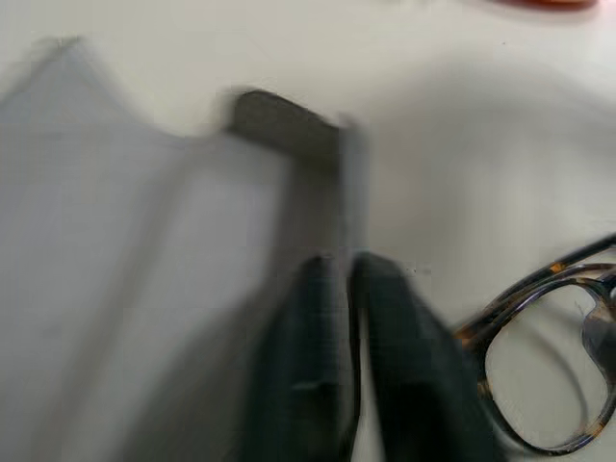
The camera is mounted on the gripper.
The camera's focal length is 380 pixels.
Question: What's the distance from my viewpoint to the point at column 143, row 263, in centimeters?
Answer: 11.9

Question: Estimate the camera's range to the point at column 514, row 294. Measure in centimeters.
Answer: 13.4

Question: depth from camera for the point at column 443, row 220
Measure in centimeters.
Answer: 15.2

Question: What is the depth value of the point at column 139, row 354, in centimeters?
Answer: 10.2

